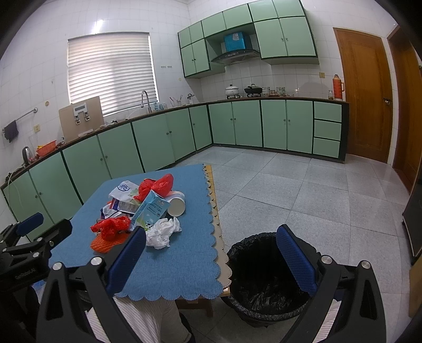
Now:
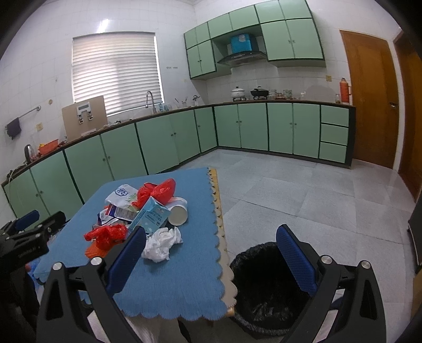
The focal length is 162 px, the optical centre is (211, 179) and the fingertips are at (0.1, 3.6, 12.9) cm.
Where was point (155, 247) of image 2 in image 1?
[157, 235]
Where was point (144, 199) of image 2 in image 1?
[145, 193]
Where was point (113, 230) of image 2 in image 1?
[118, 221]
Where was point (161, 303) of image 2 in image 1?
[164, 285]
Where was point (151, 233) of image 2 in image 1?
[152, 223]
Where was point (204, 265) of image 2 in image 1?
[201, 250]
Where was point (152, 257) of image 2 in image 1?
[154, 244]
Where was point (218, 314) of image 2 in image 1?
[215, 293]
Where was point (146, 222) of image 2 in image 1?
[148, 213]
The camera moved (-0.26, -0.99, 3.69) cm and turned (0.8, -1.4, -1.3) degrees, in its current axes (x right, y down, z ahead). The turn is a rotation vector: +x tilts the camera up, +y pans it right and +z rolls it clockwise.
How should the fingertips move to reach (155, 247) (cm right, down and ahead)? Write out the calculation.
In image 1: (157, 235)
Lens distortion: too large to triangulate
Depth ≈ 28.1 cm
Right of the camera ≈ -10.8 cm
Down from the camera ≈ 13.1 cm
Offset = (right, down, depth) − fingertips = (-10.8, 13.1, 28.1) − (0.1, 3.6, 12.9) = (-10.9, 9.5, 15.2) cm
Would closing now pinch that exact spot? no
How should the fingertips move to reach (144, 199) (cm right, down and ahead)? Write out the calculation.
In image 1: (145, 193)
Lens distortion: small
Corrected for the turn = (145, 193) rotated by (-0.8, 1.4, 1.3) degrees = (149, 194)
Shift in x = 149 − 144 = 5 px, too small to triangulate
Depth ≈ 34.3 cm
Right of the camera ≈ -15.2 cm
Down from the camera ≈ 4.5 cm
Offset = (right, down, depth) − fingertips = (-15.2, 4.5, 34.3) − (0.1, 3.6, 12.9) = (-15.3, 0.9, 21.4) cm
Would closing now pinch that exact spot? no
